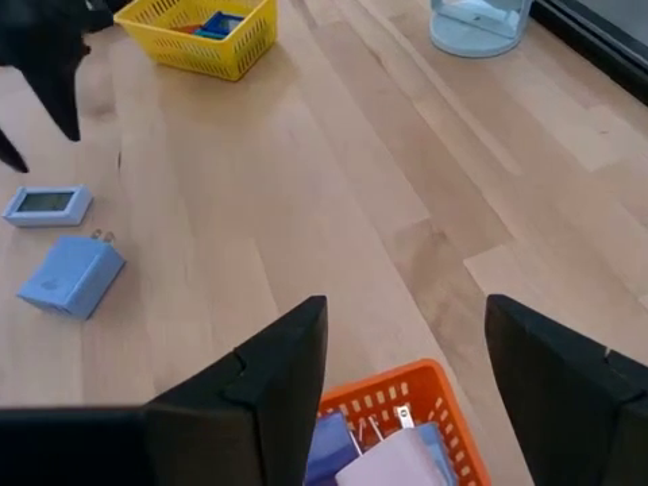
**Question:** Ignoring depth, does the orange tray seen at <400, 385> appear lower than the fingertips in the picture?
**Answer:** yes

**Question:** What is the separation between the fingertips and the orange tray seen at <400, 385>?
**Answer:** 14 cm

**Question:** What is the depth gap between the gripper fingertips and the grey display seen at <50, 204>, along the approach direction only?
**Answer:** 27 cm

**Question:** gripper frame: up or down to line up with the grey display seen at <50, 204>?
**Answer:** down

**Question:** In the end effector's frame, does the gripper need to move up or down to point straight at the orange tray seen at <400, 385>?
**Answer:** down

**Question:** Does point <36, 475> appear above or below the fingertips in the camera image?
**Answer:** below

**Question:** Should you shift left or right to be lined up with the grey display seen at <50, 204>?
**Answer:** left

